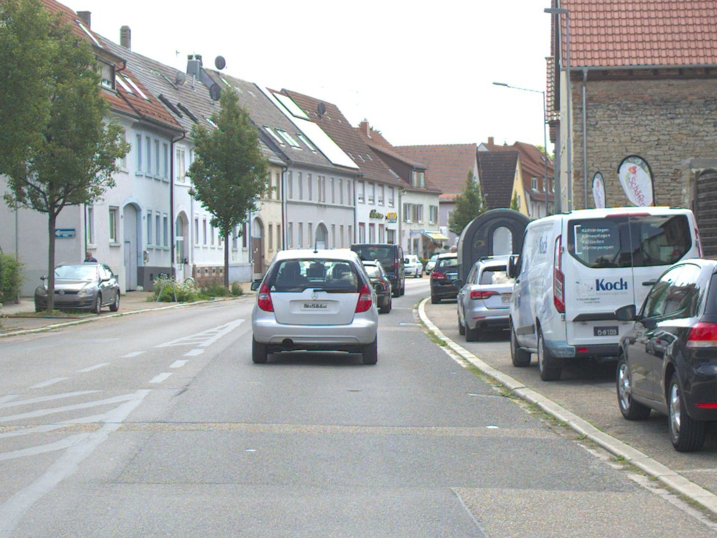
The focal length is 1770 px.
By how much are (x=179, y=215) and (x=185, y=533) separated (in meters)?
64.4

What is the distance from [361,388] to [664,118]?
116 feet

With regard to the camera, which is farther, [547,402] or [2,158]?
[2,158]

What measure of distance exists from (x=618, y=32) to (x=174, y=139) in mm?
23846

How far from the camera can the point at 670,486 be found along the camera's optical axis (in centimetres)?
1208

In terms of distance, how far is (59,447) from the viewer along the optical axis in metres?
13.9

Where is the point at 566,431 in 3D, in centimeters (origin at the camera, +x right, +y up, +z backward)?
(190, -147, -1620)

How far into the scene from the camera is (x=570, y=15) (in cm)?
4902

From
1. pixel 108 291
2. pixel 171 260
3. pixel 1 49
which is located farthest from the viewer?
pixel 171 260

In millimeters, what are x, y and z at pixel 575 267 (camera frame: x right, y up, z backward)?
(2470, 19, -20178)

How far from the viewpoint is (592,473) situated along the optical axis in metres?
13.0

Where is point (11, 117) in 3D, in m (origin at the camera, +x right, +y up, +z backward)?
(-7.89, 3.42, -39.96)

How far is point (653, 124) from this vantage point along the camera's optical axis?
54.2 meters

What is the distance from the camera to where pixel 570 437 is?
622 inches

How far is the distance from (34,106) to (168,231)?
33030 millimetres

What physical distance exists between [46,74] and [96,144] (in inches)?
279

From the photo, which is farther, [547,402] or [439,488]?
[547,402]

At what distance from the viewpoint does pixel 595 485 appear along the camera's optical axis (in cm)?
1224

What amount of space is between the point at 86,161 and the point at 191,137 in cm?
3030

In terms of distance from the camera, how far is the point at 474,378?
22.9 meters

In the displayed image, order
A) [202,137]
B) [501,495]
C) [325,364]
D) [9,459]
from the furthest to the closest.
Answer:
1. [202,137]
2. [325,364]
3. [9,459]
4. [501,495]

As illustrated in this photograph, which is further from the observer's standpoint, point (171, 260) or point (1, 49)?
point (171, 260)

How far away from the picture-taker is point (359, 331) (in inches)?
932
